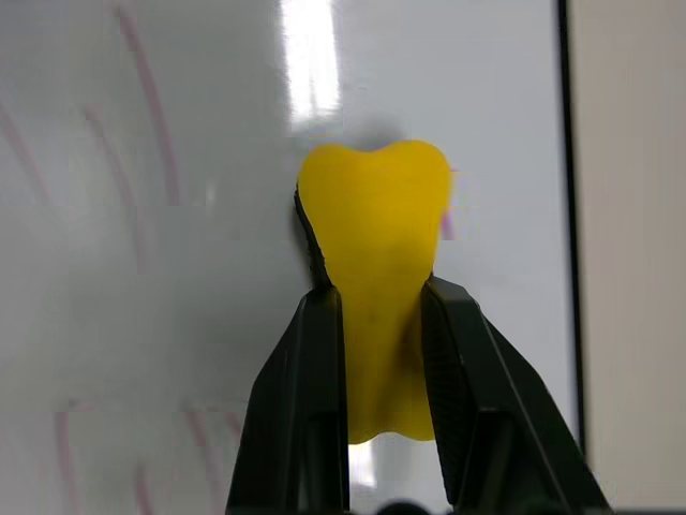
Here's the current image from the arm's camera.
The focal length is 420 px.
[INFO] the point at (130, 155) z distance from camera: 10.8 cm
[INFO] the eraser @ (373, 230) observed depth: 9.2 cm
[INFO] the point at (136, 123) depth value: 10.7 cm
[INFO] Euclidean the point at (146, 234)–the eraser @ (373, 230): 6.1 cm
[INFO] estimated depth of the point at (113, 233): 11.0 cm
